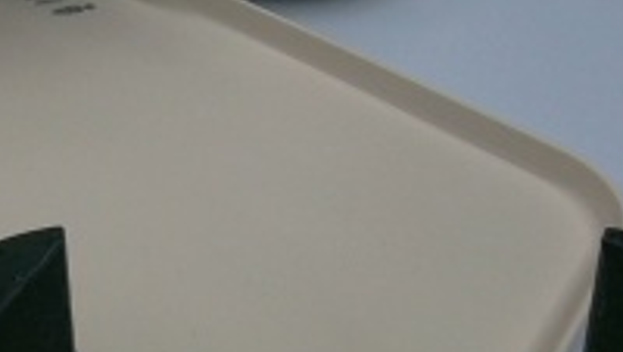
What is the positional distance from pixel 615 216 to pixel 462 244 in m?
0.056

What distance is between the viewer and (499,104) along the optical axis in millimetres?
306

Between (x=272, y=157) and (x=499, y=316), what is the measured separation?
99 millimetres

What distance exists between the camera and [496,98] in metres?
0.311

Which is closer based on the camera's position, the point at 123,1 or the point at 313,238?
the point at 313,238

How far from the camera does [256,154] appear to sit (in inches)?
10.02

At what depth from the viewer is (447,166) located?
262mm

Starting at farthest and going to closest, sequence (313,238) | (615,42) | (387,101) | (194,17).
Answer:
1. (615,42)
2. (194,17)
3. (387,101)
4. (313,238)

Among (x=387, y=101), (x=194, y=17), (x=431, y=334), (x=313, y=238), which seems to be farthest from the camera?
(x=194, y=17)

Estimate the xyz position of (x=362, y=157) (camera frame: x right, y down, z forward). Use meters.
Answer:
(0.019, -0.007, 0.261)

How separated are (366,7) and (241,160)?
0.149 meters

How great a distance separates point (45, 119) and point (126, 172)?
45 mm

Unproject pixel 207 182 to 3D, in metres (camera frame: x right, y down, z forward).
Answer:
(-0.037, 0.002, 0.240)

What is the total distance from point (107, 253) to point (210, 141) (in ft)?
0.220

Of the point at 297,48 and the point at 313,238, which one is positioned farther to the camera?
the point at 297,48

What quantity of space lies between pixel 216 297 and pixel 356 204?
0.213ft

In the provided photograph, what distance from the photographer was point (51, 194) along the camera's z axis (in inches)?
8.84

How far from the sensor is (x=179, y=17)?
0.325 metres

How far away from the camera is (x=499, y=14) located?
378 mm

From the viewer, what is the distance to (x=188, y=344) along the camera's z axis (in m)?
0.186

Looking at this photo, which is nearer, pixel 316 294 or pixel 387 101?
pixel 316 294

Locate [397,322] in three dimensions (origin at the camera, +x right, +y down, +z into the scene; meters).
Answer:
(0.025, 0.044, 0.202)

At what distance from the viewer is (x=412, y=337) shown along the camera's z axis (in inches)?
7.81
